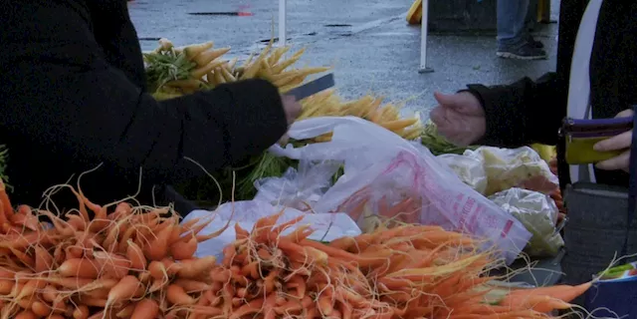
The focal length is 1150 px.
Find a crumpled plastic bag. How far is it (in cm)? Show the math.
Pixel: (399, 182)
Opposite edges: (290, 131), (527, 240)
Span in the image = √((527 - 290)² + (240 - 131)²) = 261 px
Physical span ≈ 51.6 cm
Depth = focal length · physical span / span in the image = 1150 · 51.6 / 261 = 227.4 cm
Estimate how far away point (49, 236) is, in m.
1.824
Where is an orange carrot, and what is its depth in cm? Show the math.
Pixel: (549, 292)
Opposite edges: (503, 299), (589, 287)
Span in the image = √((589 - 503)² + (299 - 287)²) = 87 px
Physical span ≈ 14.8 cm
Depth = focal length · physical span / span in the image = 1150 · 14.8 / 87 = 195.6 cm
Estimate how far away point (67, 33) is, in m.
1.853
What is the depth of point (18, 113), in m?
1.852
